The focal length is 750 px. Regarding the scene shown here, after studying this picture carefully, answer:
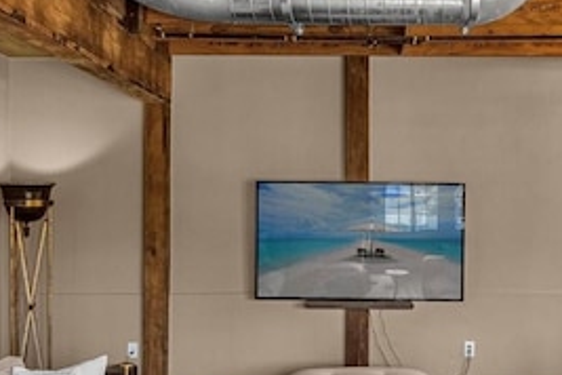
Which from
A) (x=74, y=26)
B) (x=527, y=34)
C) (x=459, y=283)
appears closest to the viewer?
(x=74, y=26)

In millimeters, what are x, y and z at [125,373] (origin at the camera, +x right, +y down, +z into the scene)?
(-924, 1127, 4604)

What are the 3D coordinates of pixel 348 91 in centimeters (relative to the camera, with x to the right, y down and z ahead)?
(51, -70, 548)

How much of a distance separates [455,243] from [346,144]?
1080 millimetres

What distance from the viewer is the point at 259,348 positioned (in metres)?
5.51

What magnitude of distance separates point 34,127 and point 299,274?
7.31ft

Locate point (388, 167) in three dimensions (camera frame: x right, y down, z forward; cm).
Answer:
(80, -15, 547)

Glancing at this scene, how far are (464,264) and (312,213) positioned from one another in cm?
117

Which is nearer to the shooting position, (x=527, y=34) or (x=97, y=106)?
(x=527, y=34)

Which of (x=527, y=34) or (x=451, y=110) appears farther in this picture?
(x=451, y=110)

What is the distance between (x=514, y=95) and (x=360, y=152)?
122cm

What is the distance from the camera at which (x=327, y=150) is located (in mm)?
5525

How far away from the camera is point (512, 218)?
17.6 ft

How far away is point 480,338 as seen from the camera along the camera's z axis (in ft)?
17.5

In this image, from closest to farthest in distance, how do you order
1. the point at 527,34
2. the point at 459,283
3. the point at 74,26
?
the point at 74,26
the point at 527,34
the point at 459,283

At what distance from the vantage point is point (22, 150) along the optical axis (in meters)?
5.73

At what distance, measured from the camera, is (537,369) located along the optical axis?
5.27 meters

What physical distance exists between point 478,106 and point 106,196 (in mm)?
2830

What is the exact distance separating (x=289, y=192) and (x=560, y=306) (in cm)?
217

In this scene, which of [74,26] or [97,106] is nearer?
[74,26]

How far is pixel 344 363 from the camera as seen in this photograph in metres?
5.46

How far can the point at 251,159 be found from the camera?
18.3 ft

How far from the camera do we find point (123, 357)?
5.64 meters
